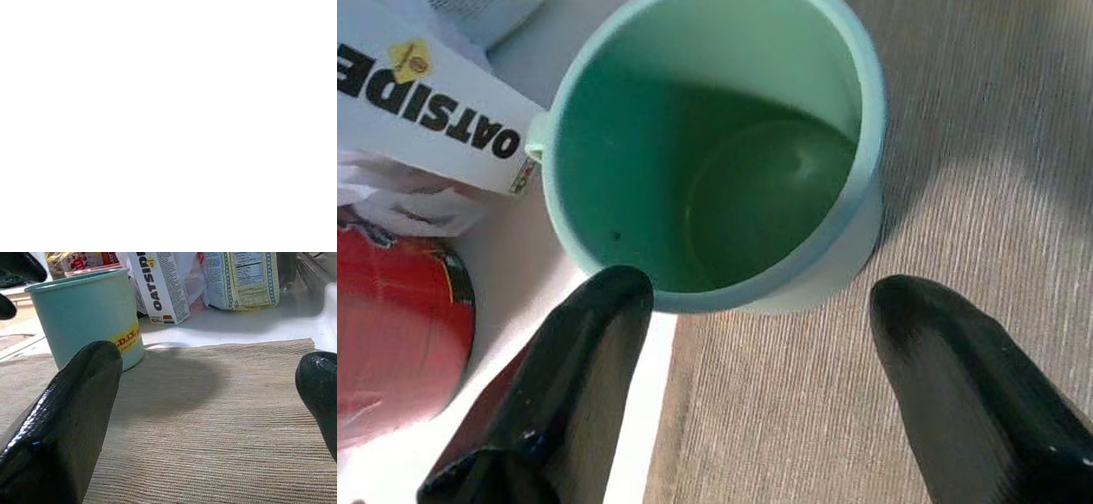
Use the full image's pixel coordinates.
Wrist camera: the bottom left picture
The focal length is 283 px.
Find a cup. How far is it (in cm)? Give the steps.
Location: (87, 314)
Endpoints: (46, 334), (136, 315)
Apparent size = sqrt((136 - 46)^2 + (334 - 315)^2) = 92 px
True size: about 7.1 cm
Distance from the camera = focal length * true size / apparent size = 283 * 7.1 / 92 = 21.8 cm
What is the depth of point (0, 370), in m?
0.291
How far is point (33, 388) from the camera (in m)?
0.229
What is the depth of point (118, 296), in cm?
21.7
